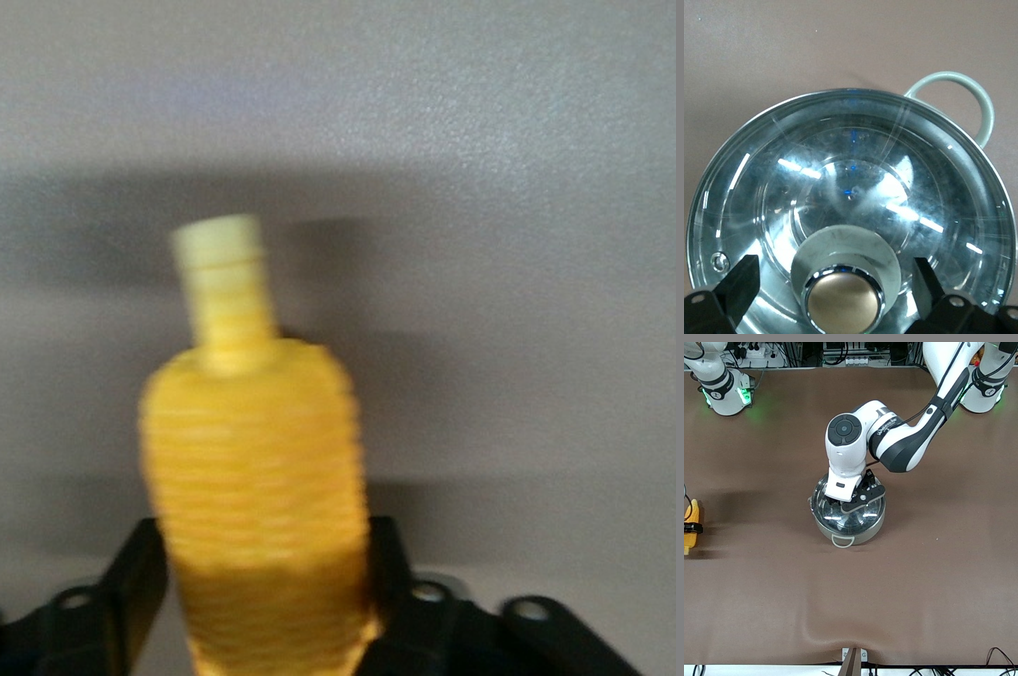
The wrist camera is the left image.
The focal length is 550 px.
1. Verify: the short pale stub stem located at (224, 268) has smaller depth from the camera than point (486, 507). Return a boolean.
True
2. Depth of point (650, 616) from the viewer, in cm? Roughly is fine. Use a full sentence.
The depth of point (650, 616) is 16 centimeters.
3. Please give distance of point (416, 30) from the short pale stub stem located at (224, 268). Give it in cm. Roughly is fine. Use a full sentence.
The straight-line distance between point (416, 30) and the short pale stub stem located at (224, 268) is 7 centimeters.
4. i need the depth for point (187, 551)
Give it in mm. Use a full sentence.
The depth of point (187, 551) is 123 millimeters.
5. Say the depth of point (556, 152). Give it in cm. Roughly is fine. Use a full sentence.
The distance between the lens and point (556, 152) is 13 centimeters.
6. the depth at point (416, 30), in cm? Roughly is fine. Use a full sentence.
Point (416, 30) has a depth from the camera of 12 centimeters.
